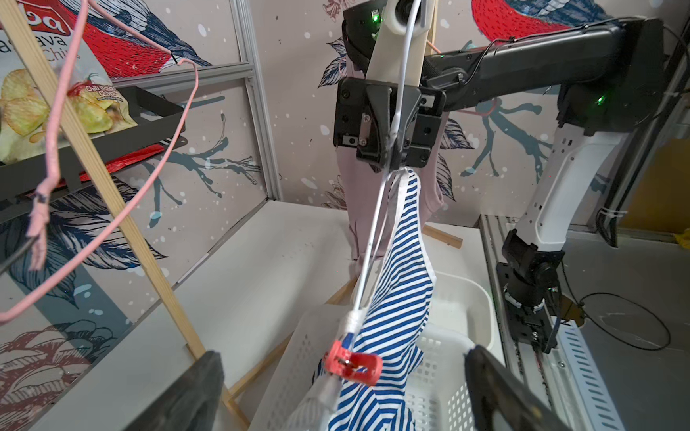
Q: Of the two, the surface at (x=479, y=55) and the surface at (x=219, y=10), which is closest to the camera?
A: the surface at (x=479, y=55)
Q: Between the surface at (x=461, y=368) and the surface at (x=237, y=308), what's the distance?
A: 18 inches
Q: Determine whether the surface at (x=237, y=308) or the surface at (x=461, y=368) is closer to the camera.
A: the surface at (x=461, y=368)
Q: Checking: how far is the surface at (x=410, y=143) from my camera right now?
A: 10 inches
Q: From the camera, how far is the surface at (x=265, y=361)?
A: 19 inches
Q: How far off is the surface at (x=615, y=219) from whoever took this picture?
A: 27 inches
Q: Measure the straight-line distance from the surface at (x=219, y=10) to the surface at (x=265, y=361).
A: 32 inches
